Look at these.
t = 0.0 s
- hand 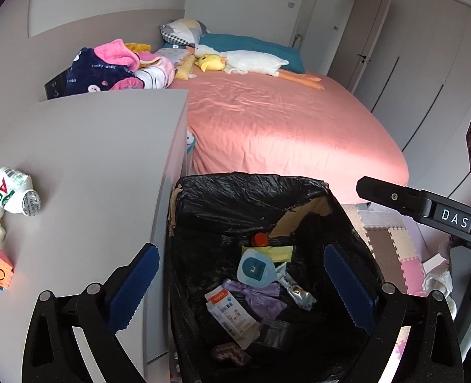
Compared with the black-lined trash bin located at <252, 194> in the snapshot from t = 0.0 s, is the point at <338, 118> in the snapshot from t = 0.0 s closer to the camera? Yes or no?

no

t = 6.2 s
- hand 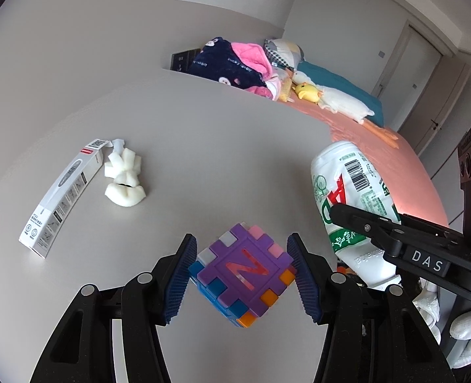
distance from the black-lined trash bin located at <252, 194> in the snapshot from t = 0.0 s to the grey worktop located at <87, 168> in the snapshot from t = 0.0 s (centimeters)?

The distance is about 30.2 cm.

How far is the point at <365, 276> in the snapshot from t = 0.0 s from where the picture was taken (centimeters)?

The depth is 7.0 cm.

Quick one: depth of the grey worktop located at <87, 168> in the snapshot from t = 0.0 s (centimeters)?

The camera is 23.1 cm from the grey worktop located at <87, 168> in the snapshot from t = 0.0 s.

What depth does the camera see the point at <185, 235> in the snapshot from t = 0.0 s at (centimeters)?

The depth is 39.7 cm.

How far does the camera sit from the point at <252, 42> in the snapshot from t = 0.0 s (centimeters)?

152.0 cm, roughly.

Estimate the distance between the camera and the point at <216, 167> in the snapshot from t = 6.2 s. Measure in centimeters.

About 26.6 cm from the camera.

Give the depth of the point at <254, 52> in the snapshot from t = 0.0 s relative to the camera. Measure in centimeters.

The camera is 137.6 cm from the point at <254, 52> in the snapshot from t = 0.0 s.

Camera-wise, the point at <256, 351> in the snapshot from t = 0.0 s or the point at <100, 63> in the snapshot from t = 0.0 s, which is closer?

That's the point at <256, 351> in the snapshot from t = 0.0 s.

